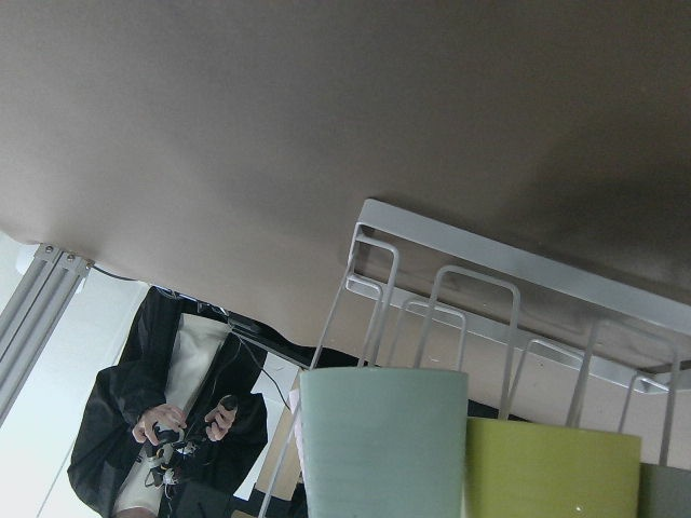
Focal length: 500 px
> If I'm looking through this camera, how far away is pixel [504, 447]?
Pixel [504, 447] appears at a camera distance of 197 mm.
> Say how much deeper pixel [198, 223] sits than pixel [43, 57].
Pixel [198, 223] is more remote from the camera than pixel [43, 57] by 158 mm.
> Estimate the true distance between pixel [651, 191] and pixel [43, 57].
Pixel [651, 191] and pixel [43, 57] sit about 259 mm from each other.
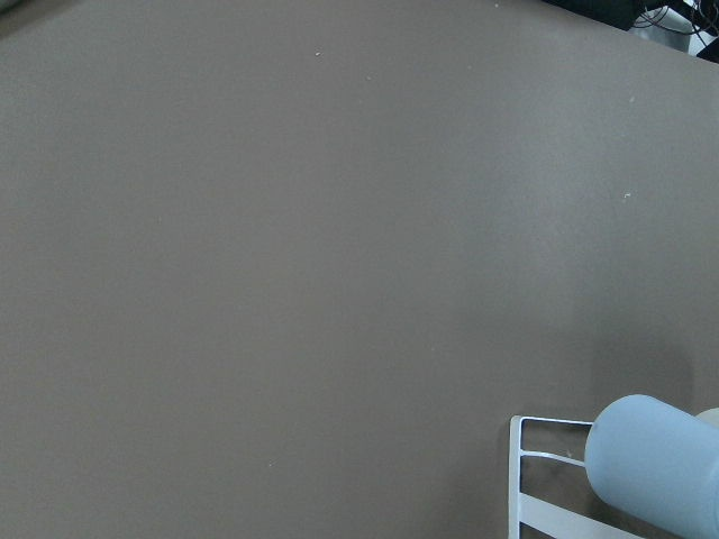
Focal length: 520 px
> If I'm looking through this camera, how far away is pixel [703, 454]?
Pixel [703, 454] appears at a camera distance of 273 mm.
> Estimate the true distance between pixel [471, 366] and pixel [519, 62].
Pixel [471, 366] and pixel [519, 62] sit about 288 mm from each other.
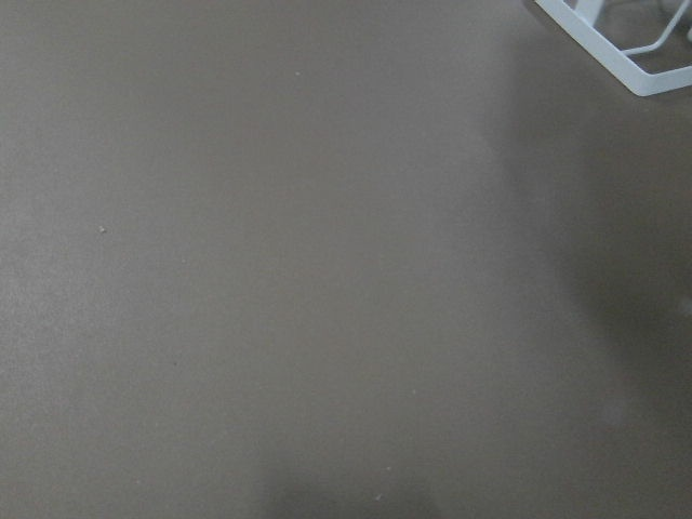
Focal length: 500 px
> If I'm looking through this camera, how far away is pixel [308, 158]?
Pixel [308, 158] appears at a camera distance of 267 mm.
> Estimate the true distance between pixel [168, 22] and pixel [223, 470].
Pixel [168, 22] and pixel [223, 470] sit about 301 mm from each other.
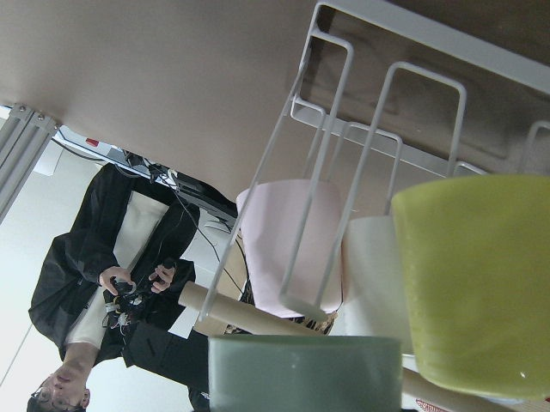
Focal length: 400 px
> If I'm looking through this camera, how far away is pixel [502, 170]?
Pixel [502, 170] appears at a camera distance of 302 mm.
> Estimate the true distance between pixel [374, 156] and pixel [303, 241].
Pixel [374, 156] and pixel [303, 241] sit about 148 mm from each other.
